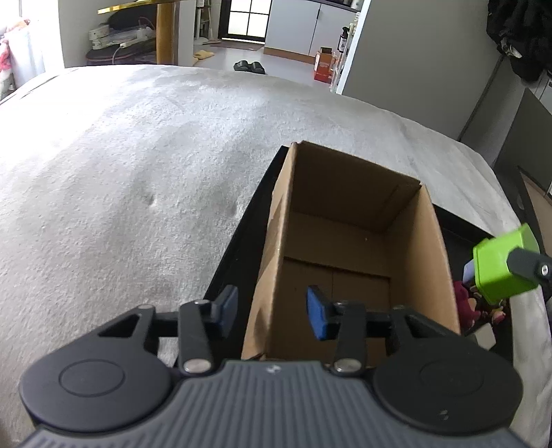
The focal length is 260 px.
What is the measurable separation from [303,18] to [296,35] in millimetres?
209

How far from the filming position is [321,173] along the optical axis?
0.832 feet

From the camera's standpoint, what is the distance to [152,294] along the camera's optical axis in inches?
9.12

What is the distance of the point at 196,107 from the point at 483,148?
162.7 cm

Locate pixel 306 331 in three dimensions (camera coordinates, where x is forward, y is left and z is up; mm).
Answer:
(209, -30, -90)

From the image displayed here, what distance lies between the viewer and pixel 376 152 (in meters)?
0.472

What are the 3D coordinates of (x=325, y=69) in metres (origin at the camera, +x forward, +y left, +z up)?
(1.830, -0.451, 1.349)

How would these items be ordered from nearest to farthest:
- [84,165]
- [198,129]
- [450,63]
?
[84,165]
[198,129]
[450,63]

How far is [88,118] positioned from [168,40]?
62.6 centimetres

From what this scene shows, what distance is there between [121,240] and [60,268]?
0.298 feet

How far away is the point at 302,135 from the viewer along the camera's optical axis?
1.500ft

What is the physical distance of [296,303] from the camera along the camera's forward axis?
0.729 feet

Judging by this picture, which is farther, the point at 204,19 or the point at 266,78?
the point at 204,19

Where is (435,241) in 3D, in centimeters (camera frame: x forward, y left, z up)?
(20.5, -15.3, -1.2)

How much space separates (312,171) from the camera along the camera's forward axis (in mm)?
253

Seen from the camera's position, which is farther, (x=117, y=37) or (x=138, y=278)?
(x=117, y=37)

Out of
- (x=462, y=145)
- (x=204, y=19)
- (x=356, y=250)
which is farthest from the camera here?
(x=204, y=19)

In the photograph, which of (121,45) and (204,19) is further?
(204,19)

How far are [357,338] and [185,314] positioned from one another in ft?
0.199

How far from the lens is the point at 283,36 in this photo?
83.57 inches

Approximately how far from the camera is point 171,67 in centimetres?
62.5

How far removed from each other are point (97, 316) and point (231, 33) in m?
3.508

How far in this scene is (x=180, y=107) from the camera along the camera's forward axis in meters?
0.464
